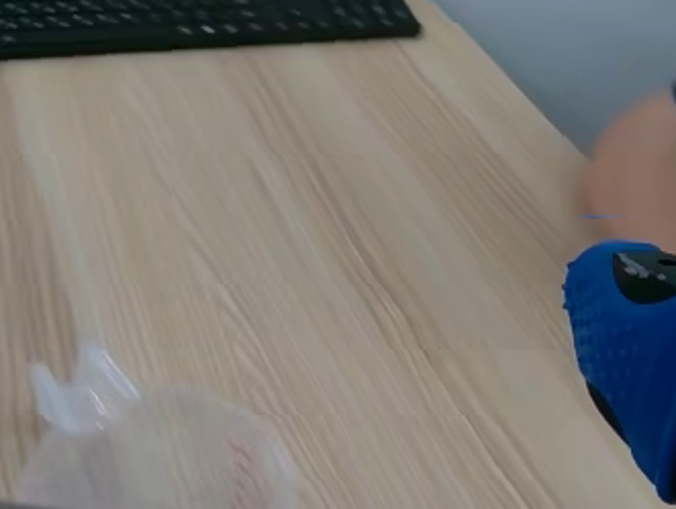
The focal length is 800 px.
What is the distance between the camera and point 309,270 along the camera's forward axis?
18.84 inches

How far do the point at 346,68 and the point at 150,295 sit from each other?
288mm

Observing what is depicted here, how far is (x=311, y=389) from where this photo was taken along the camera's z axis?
1.373 feet

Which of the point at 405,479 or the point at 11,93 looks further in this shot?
the point at 11,93

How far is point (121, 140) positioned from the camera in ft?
1.750

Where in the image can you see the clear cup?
(178, 456)

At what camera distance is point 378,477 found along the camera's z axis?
1.276ft

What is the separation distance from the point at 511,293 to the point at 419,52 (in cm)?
27.5

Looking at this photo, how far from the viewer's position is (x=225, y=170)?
1.743ft

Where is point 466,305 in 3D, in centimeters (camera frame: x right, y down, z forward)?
(7.7, 3.0, 48.2)

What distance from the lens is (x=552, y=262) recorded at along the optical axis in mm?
523

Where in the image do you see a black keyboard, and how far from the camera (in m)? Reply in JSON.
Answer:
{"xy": [158, 5], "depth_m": 0.637}

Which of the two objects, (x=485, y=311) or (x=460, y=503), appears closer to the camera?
(x=460, y=503)

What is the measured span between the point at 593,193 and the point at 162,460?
352mm

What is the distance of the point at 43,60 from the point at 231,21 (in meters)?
0.152

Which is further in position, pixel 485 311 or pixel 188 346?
pixel 485 311

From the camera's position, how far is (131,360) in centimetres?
41.0

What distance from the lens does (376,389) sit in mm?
426

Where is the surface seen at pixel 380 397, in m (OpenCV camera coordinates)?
(0.022, 0.075, 0.423)
